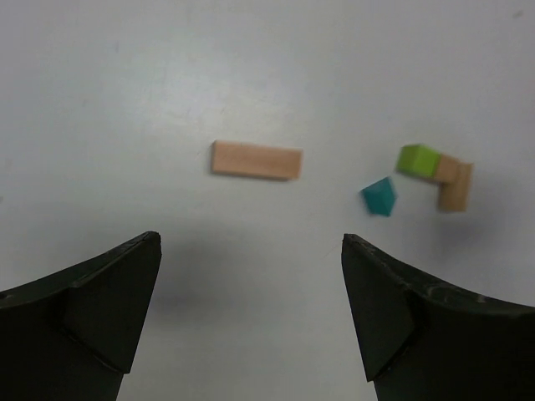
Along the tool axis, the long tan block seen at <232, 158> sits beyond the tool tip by 12.3cm.
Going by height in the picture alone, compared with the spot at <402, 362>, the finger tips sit higher.
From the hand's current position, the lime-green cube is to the right.
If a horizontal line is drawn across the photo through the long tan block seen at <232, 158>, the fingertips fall below it.
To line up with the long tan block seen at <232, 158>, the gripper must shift left.
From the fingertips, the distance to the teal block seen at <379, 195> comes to 21.0cm.
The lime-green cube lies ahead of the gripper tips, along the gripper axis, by 15.4cm.
